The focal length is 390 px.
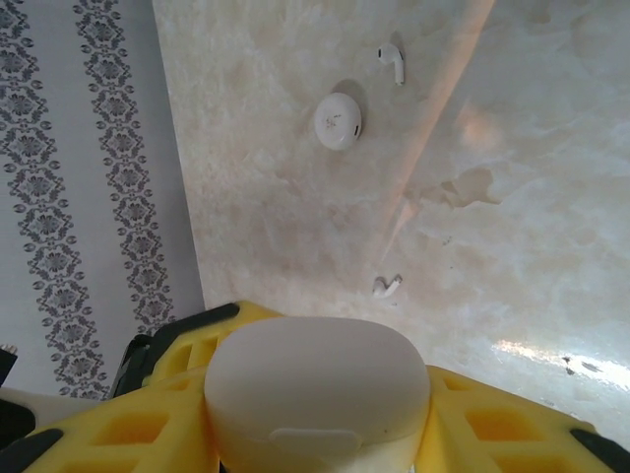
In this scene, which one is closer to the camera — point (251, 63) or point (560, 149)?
point (560, 149)

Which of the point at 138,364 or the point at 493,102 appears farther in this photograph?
the point at 493,102

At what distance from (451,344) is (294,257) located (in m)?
0.207

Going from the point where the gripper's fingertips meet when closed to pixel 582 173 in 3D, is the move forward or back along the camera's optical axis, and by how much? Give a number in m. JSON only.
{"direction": "forward", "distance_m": 0.131}

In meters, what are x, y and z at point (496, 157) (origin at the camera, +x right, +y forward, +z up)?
(0.122, 0.260, 0.056)

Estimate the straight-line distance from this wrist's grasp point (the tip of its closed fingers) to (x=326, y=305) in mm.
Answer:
342

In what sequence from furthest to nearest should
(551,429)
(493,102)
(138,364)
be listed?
(493,102) > (138,364) > (551,429)

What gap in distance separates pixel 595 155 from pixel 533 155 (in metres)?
0.033

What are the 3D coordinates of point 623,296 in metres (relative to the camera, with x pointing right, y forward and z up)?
(0.178, 0.221, -0.032)

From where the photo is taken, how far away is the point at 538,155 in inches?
9.45

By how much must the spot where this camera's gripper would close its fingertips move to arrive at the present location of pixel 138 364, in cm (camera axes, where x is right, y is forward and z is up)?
(-6.8, 5.3, -1.1)

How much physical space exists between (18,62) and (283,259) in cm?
49.9

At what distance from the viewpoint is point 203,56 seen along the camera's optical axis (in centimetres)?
53.1

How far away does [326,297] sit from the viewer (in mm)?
430

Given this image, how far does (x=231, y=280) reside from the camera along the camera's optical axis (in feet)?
1.965

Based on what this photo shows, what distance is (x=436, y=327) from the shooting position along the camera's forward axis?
12.82 inches

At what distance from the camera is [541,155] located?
9.40 inches

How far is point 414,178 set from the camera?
0.313 metres

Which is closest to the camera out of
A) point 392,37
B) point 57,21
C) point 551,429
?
point 551,429

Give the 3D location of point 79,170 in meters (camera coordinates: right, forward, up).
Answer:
(-0.383, 0.623, 0.113)

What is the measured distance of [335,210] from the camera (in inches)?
15.39

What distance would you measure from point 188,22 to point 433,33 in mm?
408

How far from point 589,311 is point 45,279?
27.31 inches

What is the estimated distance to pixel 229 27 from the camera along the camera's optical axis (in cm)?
46.6

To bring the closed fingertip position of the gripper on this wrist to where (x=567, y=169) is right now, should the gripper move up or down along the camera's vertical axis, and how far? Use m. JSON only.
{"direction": "up", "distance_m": 0.078}

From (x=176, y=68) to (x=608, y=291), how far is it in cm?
61.6
